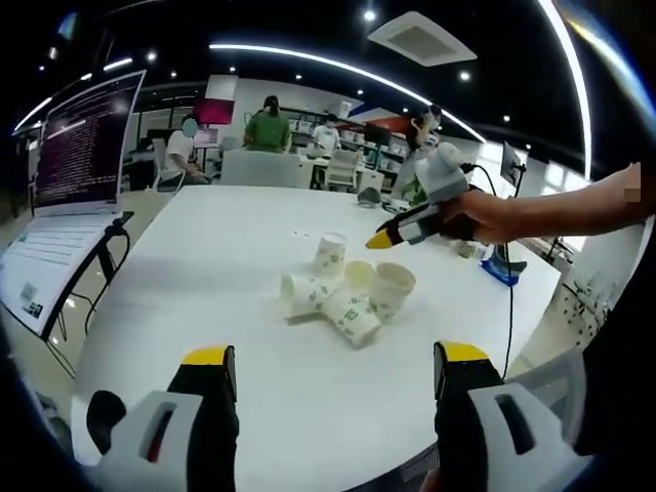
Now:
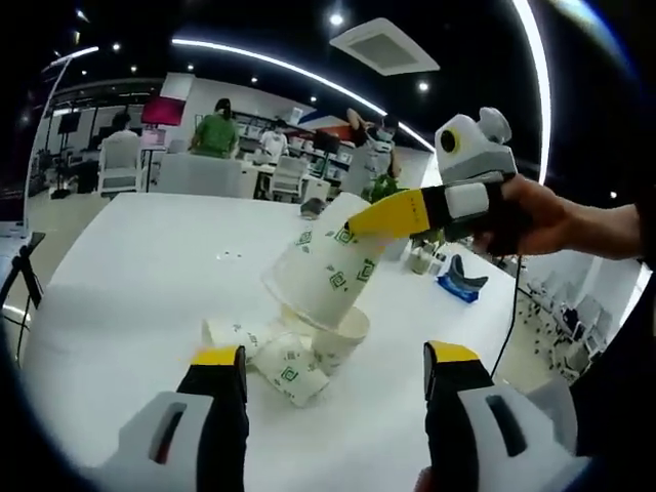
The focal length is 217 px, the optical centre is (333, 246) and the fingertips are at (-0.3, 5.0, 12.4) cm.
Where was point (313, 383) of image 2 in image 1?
[369, 324]
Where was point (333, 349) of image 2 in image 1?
[386, 300]
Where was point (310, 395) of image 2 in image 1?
[366, 333]
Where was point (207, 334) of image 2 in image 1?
[288, 285]
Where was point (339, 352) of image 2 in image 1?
[391, 303]
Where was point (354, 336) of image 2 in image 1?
[403, 287]
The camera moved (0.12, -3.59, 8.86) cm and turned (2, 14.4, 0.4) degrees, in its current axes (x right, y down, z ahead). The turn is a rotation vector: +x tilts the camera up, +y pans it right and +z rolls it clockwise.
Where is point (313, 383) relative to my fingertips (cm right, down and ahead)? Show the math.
Match in image 1: (369, 324)
Lens distortion: too large to triangulate
Depth by eye: about 21.6 cm
Right of the camera: about -2.4 cm
Down from the camera: about 16.1 cm
Offset = (right, down, depth) - fingertips = (-2.4, 16.1, 21.6) - (-0.3, 5.0, 12.4) = (-2.1, 11.1, 9.2) cm
Between the fingers? no
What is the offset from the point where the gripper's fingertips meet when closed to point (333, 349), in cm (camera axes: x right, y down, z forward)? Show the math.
Match in image 1: (386, 300)
Lens distortion: too large to triangulate
Depth by eye: about 25.9 cm
Right of the camera: about 0.0 cm
Down from the camera: about 13.4 cm
Offset = (right, down, depth) - fingertips = (0.0, 13.4, 25.9) - (-0.3, 5.0, 12.4) = (0.3, 8.4, 13.5) cm
Between the fingers? no
